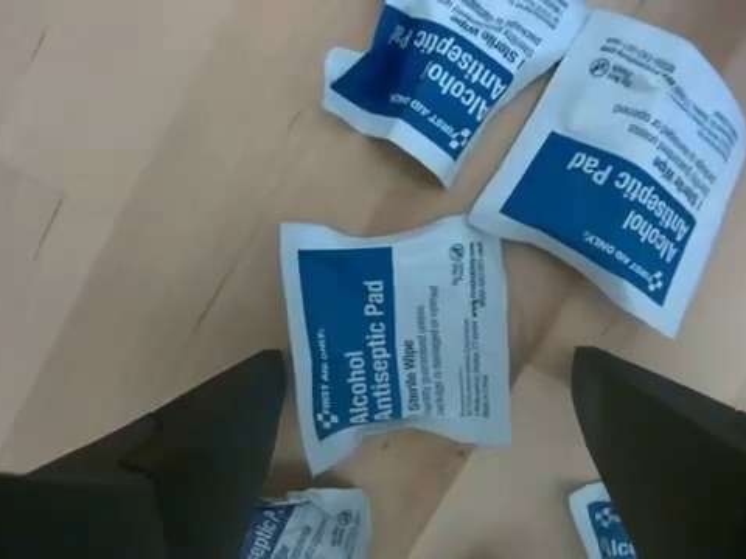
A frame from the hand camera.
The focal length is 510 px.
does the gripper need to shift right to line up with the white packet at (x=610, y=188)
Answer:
yes
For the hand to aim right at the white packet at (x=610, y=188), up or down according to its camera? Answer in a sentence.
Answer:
I'd say up.
